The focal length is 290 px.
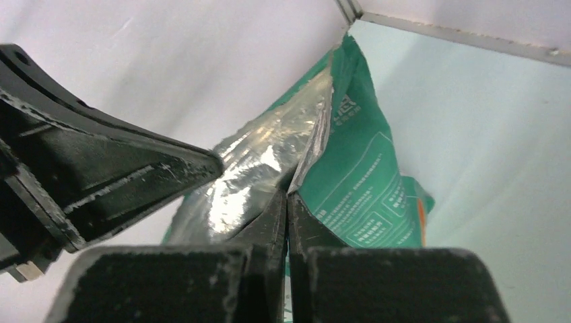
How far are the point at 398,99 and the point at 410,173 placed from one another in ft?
0.458

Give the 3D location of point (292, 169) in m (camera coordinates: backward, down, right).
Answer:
(-0.146, 0.004, 0.002)

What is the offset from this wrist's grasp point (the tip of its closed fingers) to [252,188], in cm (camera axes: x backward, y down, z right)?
(-0.4, -0.4, -1.8)

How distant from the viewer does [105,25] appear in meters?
0.409

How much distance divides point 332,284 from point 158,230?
27.69 inches

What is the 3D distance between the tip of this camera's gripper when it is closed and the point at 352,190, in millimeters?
61

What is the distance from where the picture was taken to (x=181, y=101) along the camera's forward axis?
53.5cm

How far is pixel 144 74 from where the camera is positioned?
1.550ft

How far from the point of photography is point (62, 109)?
0.137m

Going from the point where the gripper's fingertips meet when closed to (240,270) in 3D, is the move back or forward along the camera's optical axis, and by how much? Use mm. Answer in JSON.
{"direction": "back", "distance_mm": 114}

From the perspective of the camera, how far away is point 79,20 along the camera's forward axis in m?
0.389

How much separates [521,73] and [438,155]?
16.2 centimetres

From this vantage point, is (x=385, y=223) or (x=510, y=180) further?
(x=510, y=180)

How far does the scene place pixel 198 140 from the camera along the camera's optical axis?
596mm

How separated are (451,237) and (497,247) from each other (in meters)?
0.051

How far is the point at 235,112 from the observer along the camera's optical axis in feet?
2.019

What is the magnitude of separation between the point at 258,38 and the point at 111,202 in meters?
0.488

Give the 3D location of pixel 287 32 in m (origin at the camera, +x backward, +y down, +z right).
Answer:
(-0.595, -0.266, -0.001)

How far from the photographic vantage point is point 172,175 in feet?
0.538

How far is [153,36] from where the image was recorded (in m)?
0.452

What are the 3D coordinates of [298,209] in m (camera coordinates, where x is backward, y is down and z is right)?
(-0.113, 0.019, 0.004)

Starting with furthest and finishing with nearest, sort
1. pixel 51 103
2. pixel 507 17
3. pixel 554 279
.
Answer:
pixel 507 17, pixel 554 279, pixel 51 103

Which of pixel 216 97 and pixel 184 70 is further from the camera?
pixel 216 97

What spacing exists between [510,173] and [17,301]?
0.852m

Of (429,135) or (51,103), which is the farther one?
(429,135)

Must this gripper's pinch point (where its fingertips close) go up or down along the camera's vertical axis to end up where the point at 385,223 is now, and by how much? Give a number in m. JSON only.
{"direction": "down", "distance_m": 0.027}

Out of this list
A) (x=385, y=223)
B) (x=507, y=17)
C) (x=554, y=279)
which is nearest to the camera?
(x=385, y=223)
